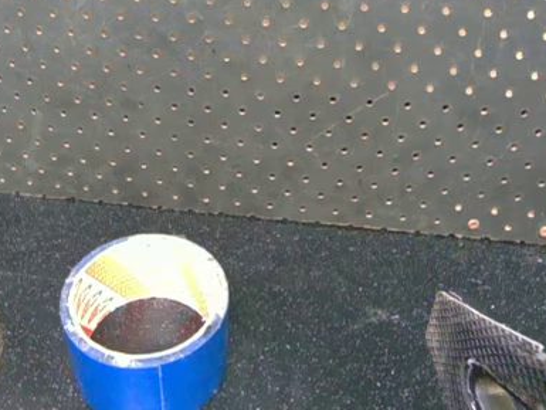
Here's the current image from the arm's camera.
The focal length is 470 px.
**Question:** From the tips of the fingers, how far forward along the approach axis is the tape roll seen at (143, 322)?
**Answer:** 126mm

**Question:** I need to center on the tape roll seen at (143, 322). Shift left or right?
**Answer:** left

